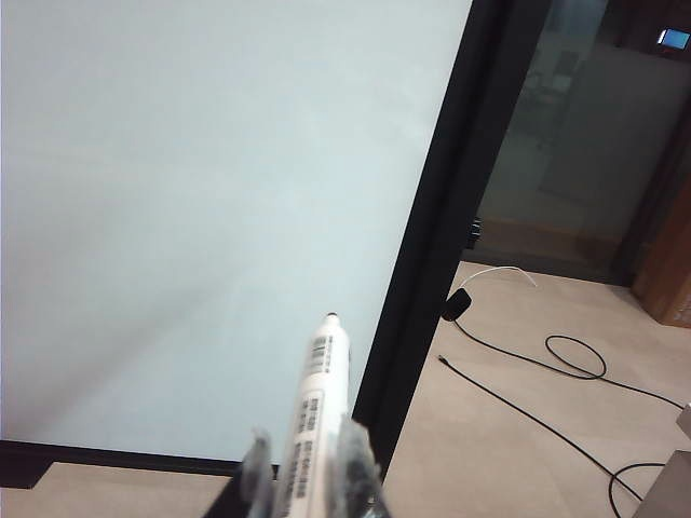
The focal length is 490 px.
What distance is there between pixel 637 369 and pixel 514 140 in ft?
3.750

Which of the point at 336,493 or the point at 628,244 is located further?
the point at 628,244

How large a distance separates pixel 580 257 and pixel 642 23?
1.161 metres

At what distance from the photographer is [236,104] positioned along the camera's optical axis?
0.871 ft

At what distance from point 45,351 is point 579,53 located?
2.450m

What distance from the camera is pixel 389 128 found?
0.280 m

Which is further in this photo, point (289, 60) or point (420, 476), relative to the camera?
point (420, 476)

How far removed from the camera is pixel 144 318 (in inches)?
12.48

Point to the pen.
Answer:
(320,382)

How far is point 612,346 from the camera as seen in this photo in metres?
2.146

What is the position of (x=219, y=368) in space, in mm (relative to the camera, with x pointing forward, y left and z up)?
(340, 91, -77)

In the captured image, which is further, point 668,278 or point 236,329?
point 668,278

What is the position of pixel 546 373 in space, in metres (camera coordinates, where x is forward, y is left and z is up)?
(1.838, -0.728, -0.434)

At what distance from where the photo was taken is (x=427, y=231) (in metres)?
0.302

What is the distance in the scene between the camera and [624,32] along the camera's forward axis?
85.98 inches

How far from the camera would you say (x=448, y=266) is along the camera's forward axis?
306 mm

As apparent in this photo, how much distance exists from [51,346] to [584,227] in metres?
2.710

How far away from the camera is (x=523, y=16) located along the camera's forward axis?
24.5 cm
